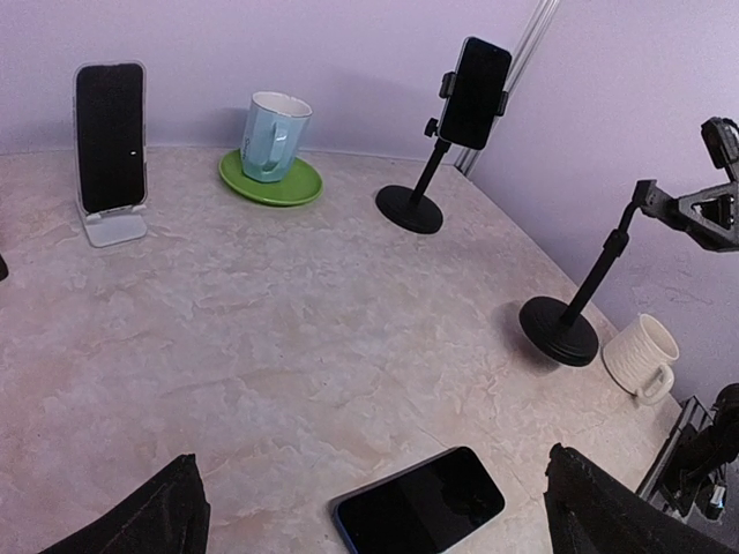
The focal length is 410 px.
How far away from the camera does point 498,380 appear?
0.431 m

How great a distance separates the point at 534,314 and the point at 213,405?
35.1 cm

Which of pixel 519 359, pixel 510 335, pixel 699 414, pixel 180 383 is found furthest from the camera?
pixel 699 414

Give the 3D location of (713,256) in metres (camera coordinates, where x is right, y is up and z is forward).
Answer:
(0.600, 0.037, 0.539)

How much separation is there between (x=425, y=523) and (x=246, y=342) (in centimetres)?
21.5

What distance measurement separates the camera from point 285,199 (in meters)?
0.525

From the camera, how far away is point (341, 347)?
0.386 metres

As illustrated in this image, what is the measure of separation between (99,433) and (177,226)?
0.831 feet

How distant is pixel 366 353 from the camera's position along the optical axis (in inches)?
15.41

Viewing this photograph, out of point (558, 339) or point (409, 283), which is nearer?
point (558, 339)

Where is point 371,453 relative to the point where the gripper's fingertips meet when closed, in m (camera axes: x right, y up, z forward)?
(-0.001, -0.092, 0.218)

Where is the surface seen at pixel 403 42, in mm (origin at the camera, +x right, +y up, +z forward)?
(58, 418, 640)

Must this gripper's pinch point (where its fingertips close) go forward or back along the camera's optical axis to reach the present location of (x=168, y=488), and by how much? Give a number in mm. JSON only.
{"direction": "back", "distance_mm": 19}

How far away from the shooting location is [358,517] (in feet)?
0.845

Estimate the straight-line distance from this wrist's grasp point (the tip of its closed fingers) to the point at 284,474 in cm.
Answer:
21.0

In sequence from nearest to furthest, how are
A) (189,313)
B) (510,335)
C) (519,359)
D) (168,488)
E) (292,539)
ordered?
(168,488), (292,539), (189,313), (519,359), (510,335)

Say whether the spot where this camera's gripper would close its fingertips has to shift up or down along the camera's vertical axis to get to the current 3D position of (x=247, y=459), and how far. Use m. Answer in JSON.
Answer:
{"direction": "down", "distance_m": 0.082}

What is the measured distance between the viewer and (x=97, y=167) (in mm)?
324

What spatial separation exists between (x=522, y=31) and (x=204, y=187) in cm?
73.3

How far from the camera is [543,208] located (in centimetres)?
81.7

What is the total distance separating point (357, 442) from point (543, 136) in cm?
75.1

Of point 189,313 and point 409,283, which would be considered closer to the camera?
point 189,313

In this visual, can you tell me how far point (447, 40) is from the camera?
0.680 m

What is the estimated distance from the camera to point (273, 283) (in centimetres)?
41.5

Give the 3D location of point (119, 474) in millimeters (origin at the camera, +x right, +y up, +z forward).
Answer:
(-171, -134, 219)

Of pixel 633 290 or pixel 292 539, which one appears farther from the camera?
pixel 633 290

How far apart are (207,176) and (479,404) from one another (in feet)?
1.466
